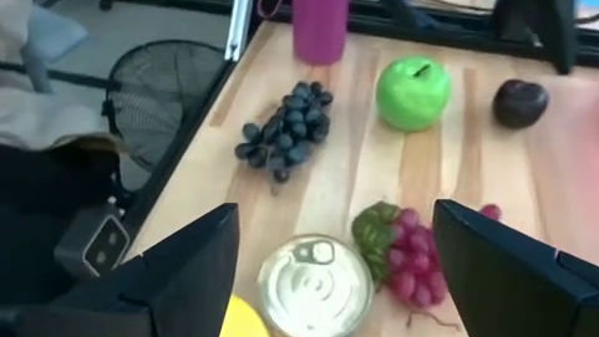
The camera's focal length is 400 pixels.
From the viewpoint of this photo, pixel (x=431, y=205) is 40.1 centimetres away.
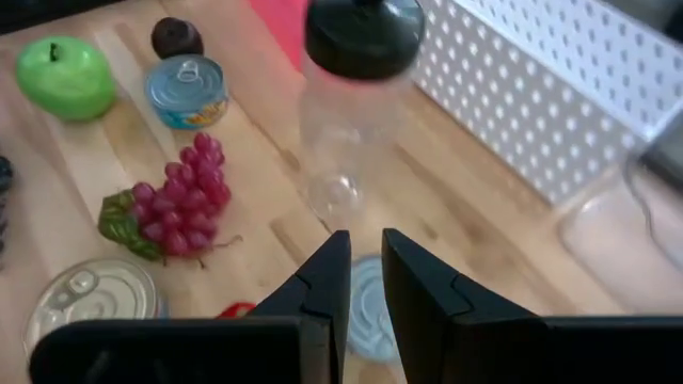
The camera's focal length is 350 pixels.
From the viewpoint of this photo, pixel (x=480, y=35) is 34.2 centimetres away.
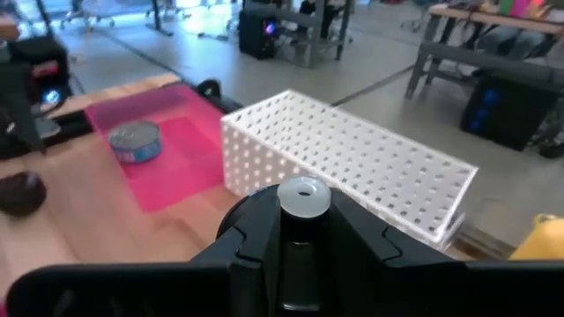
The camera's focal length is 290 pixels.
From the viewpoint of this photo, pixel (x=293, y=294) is 8.8 centimetres away.
